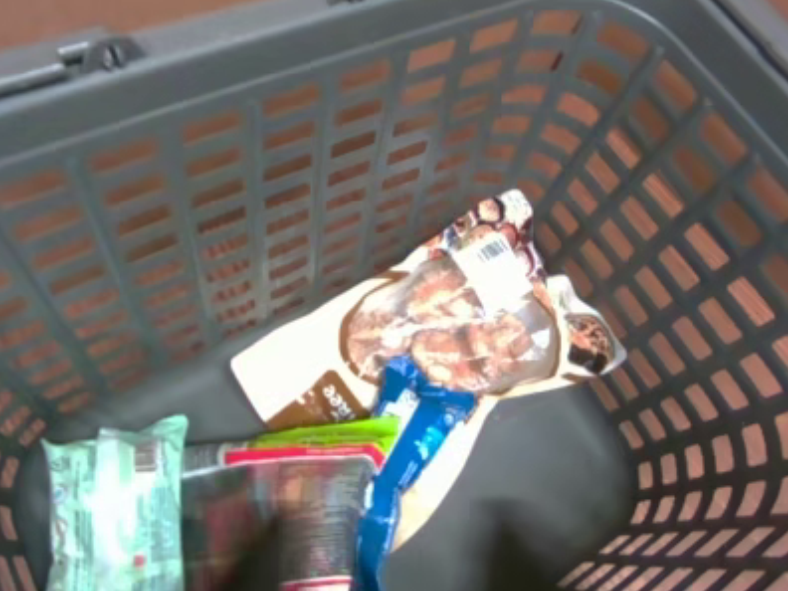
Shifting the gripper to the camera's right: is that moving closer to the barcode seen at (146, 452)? No.
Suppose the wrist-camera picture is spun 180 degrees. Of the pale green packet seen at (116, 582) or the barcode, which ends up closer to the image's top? The pale green packet.
